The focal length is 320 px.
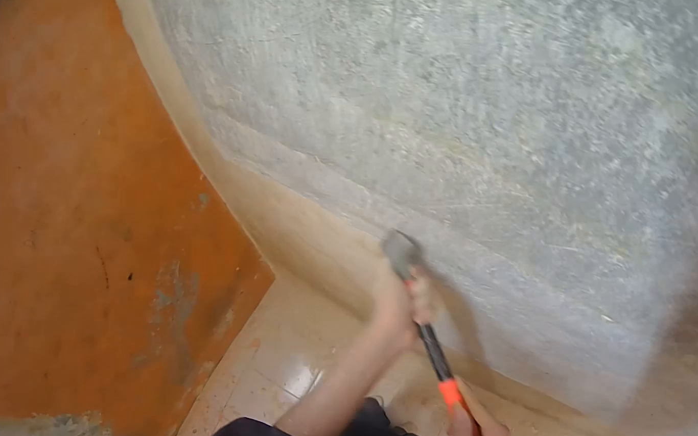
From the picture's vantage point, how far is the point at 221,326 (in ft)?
4.25

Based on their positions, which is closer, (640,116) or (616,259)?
(640,116)

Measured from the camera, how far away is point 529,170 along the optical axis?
0.626 feet

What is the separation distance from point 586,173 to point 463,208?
0.13m

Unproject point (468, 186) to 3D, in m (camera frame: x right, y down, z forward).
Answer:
(0.098, -0.027, 0.247)

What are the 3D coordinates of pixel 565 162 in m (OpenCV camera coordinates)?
(0.135, -0.039, 0.164)

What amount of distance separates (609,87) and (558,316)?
12.21 inches

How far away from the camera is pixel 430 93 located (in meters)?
0.20

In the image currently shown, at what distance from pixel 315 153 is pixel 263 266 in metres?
1.14

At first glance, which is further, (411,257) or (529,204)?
(411,257)

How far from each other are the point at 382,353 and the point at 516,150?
271 mm

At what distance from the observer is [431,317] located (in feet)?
1.22

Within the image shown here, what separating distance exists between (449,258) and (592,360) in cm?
30.5

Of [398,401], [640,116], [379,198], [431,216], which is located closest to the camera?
[640,116]

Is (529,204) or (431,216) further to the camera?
(431,216)

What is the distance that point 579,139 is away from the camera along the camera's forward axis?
14.5 cm

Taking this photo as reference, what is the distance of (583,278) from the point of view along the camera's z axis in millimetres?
229

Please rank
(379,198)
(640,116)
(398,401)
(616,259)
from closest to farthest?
(640,116) → (616,259) → (379,198) → (398,401)

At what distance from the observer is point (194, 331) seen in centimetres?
111.2

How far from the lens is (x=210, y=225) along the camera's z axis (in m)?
0.98

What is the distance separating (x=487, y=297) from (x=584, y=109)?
1.056ft

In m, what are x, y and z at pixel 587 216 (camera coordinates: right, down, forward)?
(0.169, -0.005, 0.178)

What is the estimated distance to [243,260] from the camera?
126.0 centimetres
